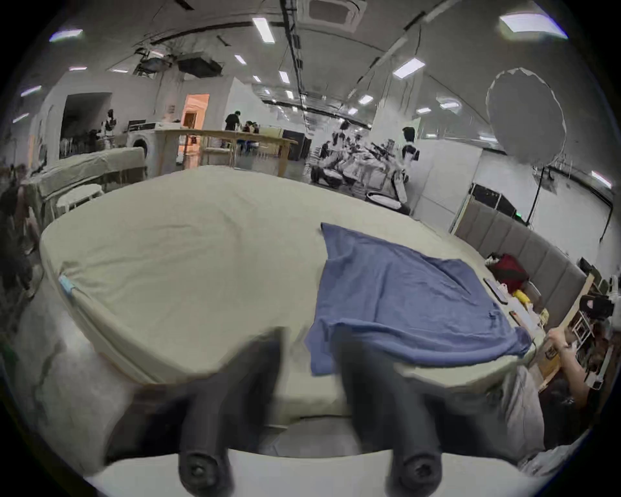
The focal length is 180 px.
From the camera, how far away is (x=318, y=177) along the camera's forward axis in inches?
145.16

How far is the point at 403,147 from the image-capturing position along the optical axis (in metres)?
2.188

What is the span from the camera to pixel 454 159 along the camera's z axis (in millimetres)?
2254

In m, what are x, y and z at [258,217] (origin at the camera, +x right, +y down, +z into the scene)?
(-0.145, -0.086, 0.490)

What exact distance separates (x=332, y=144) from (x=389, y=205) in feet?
6.636

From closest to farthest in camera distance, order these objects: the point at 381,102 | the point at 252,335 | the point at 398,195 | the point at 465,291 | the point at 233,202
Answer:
the point at 252,335 → the point at 465,291 → the point at 233,202 → the point at 398,195 → the point at 381,102

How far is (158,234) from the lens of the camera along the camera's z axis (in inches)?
11.89

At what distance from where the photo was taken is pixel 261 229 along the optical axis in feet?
1.420

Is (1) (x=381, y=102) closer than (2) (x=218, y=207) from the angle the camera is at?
No

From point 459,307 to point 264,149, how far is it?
26.205 feet

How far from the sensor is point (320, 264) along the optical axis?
14.29 inches

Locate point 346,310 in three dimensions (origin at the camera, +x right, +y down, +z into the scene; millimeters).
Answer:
(54, 92, 264)

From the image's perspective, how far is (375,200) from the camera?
2551 mm

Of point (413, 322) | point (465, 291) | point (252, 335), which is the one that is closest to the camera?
point (252, 335)

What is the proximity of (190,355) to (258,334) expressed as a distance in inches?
3.33

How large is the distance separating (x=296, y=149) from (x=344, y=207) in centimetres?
778.5

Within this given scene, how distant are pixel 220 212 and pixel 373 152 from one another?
9.055ft

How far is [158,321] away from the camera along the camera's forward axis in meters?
0.162

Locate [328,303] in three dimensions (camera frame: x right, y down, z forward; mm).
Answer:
(27, 83, 270)

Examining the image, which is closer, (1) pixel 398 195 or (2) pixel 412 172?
(1) pixel 398 195

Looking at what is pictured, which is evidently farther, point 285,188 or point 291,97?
point 291,97

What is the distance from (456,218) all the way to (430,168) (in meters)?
1.189

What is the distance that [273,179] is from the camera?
1054 mm
